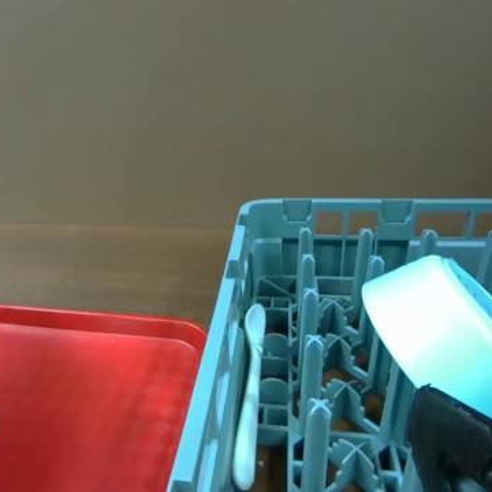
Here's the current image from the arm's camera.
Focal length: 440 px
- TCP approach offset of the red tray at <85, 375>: 23 cm
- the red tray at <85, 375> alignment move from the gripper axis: 10 cm left / 19 cm down
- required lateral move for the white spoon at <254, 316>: right
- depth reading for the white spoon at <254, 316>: 37 cm
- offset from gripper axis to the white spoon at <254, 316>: 5 cm right / 14 cm down
